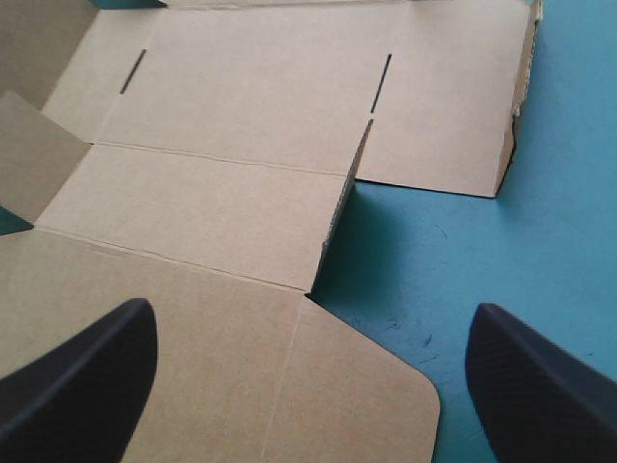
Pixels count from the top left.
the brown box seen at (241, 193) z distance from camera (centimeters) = 39.5
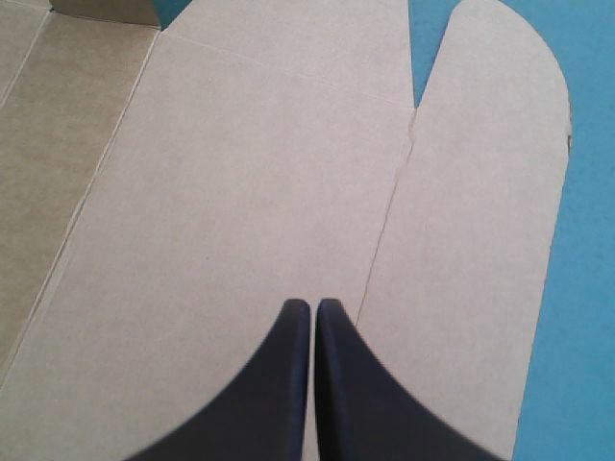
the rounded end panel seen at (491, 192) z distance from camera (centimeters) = 30.0
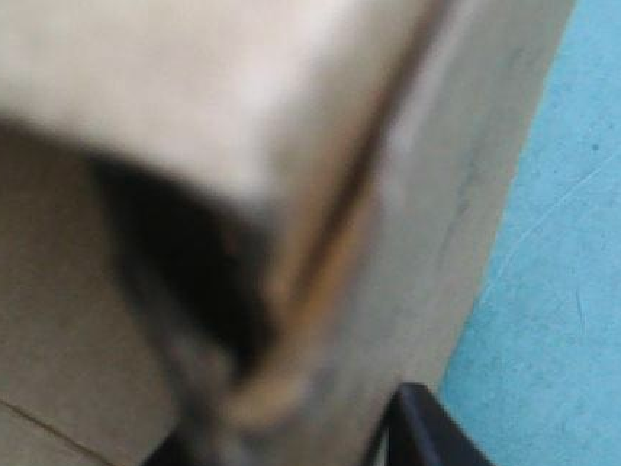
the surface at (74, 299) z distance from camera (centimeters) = 23.8
